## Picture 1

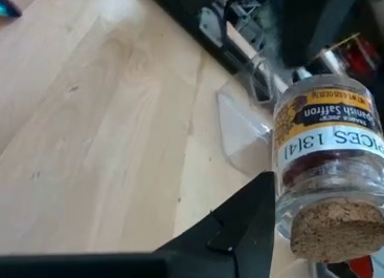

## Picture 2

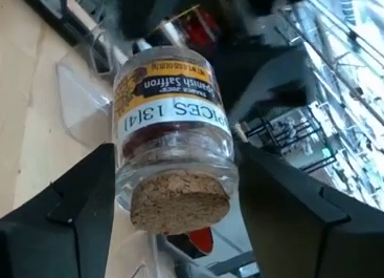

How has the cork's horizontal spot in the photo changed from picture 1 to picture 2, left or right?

Left.

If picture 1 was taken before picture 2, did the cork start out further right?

Yes.

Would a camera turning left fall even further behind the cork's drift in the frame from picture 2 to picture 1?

Yes.

